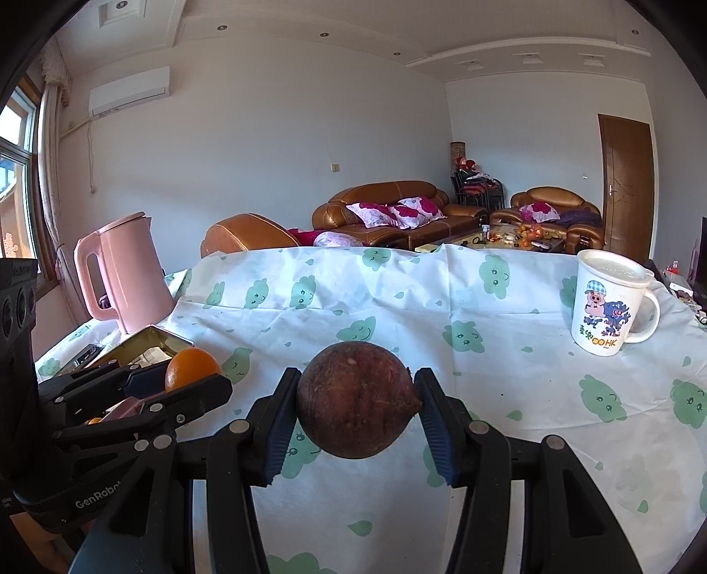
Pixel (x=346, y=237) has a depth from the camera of 1576 millimetres.
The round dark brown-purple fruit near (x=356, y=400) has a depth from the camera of 90 millimetres.
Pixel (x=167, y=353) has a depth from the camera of 313 millimetres.
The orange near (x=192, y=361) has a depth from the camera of 131 millimetres.
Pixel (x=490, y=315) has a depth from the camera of 312 millimetres.
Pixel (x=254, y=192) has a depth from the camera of 2310 millimetres.
